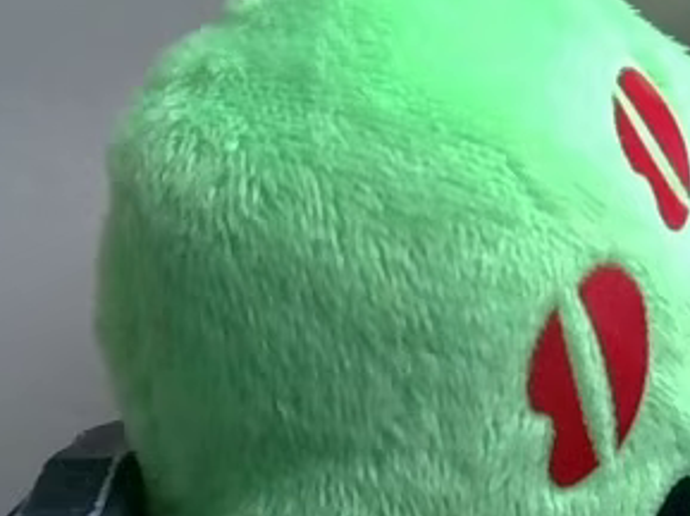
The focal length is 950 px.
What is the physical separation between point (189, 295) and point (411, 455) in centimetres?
2.1

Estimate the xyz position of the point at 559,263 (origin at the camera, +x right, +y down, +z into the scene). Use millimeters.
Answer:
(17, 1, 72)

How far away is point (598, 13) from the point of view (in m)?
0.10

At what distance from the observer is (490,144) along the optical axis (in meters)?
0.07

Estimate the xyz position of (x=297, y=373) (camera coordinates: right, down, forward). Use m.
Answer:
(-0.004, 0.009, 0.069)

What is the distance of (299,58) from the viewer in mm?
79

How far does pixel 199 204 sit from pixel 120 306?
13mm

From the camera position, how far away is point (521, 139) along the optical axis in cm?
7.6

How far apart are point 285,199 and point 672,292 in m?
0.03

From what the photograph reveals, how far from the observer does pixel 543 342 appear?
70 millimetres

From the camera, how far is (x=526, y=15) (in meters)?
0.09

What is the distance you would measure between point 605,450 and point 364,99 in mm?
33

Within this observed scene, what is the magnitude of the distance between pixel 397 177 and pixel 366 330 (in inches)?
0.48

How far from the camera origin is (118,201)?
0.08 m

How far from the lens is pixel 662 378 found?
2.95 inches

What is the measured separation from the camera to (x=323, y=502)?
0.07 meters

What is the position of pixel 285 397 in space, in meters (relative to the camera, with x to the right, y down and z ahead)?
(-0.004, 0.010, 0.070)

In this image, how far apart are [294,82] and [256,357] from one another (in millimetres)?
23
